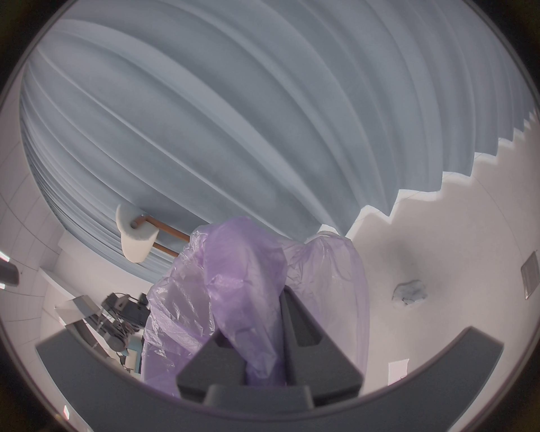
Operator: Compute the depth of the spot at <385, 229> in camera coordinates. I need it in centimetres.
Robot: 46
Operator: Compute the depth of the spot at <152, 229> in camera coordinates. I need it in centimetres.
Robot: 46
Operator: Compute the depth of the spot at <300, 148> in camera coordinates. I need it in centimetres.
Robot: 35
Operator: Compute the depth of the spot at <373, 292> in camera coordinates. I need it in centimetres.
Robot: 39
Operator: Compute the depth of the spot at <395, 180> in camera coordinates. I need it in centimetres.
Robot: 41
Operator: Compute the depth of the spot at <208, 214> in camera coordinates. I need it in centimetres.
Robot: 54
